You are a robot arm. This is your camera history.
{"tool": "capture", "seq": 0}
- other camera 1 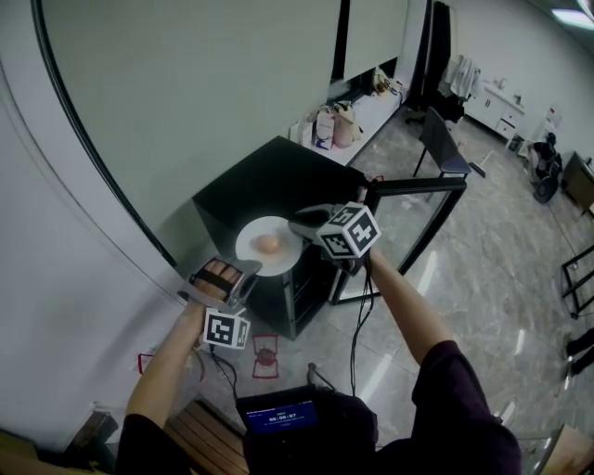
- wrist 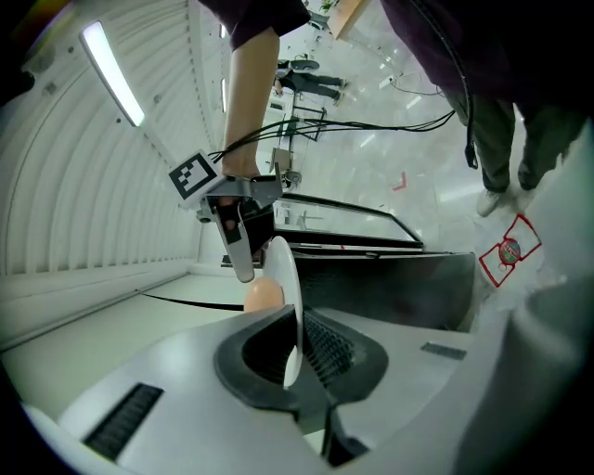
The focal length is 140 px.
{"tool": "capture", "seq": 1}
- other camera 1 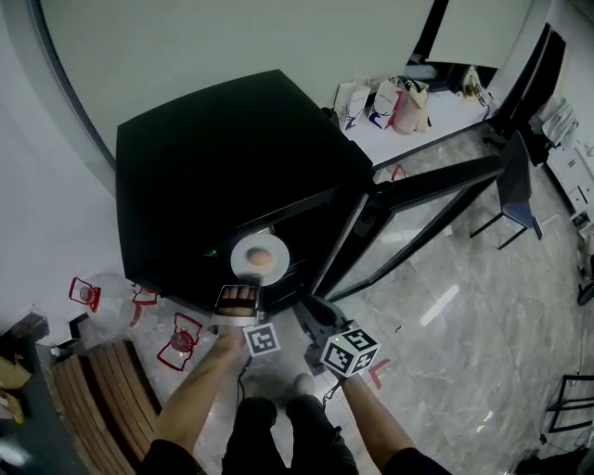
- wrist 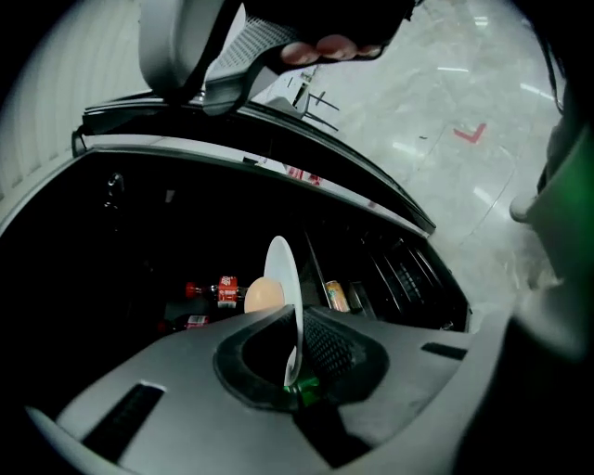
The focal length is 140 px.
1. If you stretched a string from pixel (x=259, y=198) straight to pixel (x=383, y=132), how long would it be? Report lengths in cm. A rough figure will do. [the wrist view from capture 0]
176 cm
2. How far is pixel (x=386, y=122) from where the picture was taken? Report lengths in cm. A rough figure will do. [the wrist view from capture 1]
79 cm
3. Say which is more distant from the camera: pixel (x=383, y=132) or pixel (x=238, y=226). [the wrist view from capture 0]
pixel (x=383, y=132)
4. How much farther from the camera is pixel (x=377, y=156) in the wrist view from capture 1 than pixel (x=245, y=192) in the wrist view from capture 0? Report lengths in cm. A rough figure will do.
73 cm
